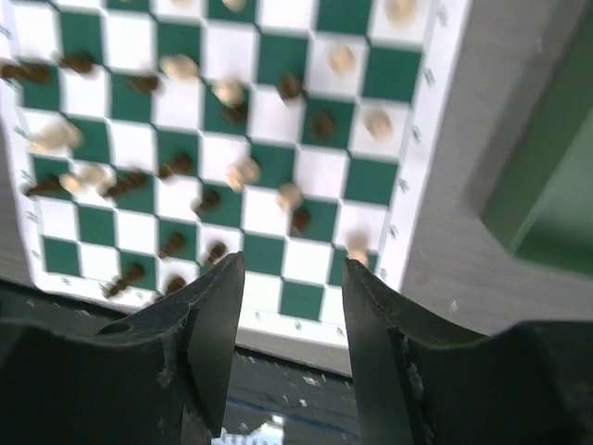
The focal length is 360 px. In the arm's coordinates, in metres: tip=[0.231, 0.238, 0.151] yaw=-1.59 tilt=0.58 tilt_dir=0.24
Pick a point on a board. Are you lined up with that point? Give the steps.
Board: at (361, 183)
Spot straight below the gripper: (323, 193)
Gap right in the picture ≈ 0.028 m
Gap up in the picture ≈ 0.010 m
Picture right, in the arm's axes = (cos(yaw), sin(yaw)) = (cos(-1.59), sin(-1.59)) = (-0.019, -1.000)
Picture up, in the arm's axes = (-sin(yaw), cos(yaw)) = (1.000, -0.019)
Move = gap right × picture right + gap up × picture up = 0.028 × (-0.019, -1.000) + 0.010 × (1.000, -0.019) = (0.009, -0.028) m
New position = tip + move = (0.231, 0.238) + (0.009, -0.028) = (0.240, 0.210) m
Length of the move = √(0.009² + (-0.028)²) = 0.029 m
Lined up (within 0.02 m)? 0.029 ≥ 0.02, so no
